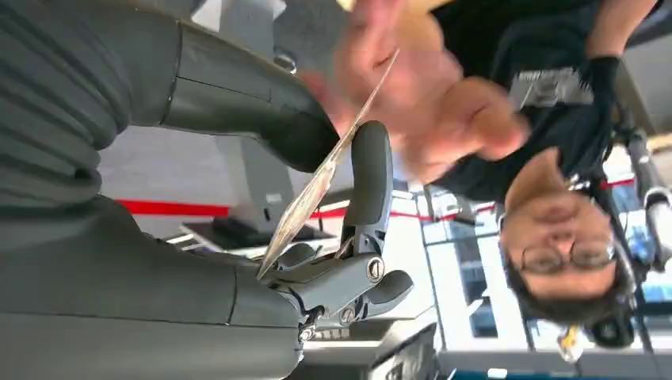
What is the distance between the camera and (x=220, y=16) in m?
1.393

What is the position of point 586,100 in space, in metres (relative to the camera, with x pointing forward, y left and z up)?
(0.730, -0.539, 0.199)

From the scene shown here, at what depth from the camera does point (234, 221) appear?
50.02 inches

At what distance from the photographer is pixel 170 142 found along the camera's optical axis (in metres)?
2.796

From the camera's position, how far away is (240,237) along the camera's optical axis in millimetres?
1128

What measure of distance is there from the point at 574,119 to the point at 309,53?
147.9 centimetres

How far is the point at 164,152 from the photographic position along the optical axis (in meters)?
2.976

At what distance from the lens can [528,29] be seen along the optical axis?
2.295 ft

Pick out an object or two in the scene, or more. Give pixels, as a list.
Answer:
- card (321,178)

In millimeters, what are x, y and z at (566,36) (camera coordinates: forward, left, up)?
(710, -481, 326)

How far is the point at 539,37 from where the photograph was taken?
27.78 inches

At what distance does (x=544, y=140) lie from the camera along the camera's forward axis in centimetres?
69.7

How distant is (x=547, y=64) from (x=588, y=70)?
0.336ft
